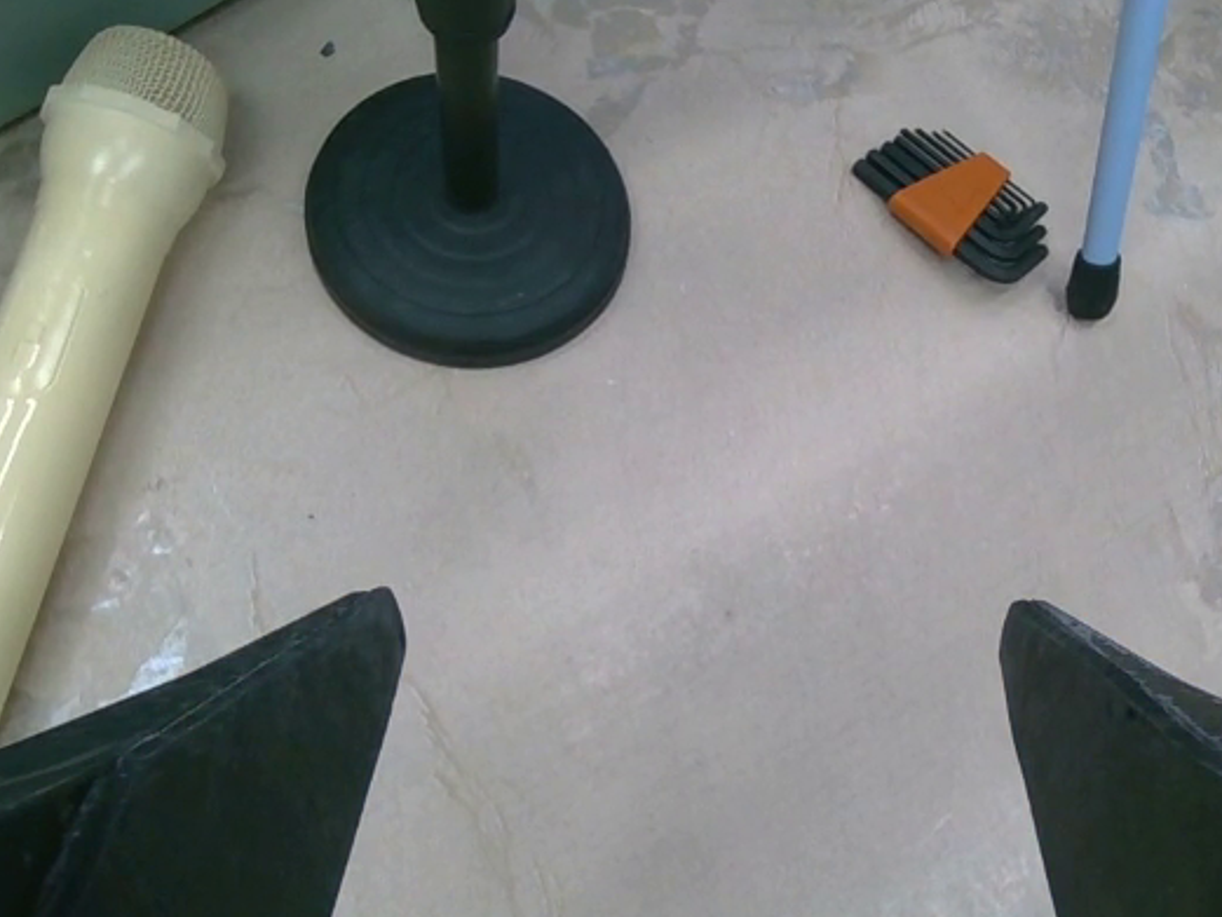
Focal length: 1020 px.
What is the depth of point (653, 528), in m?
0.340
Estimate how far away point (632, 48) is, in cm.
39.6
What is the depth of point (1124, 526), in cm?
38.3
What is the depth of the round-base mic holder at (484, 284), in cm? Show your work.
Physical size ≈ 10.6 cm
Edge pixels: (308, 222), (629, 222)
Size in the image = 629 - 308 = 321 px
Depth = focal length × physical size / size in the image = 1020 × 10.6 / 321 = 33.7 cm
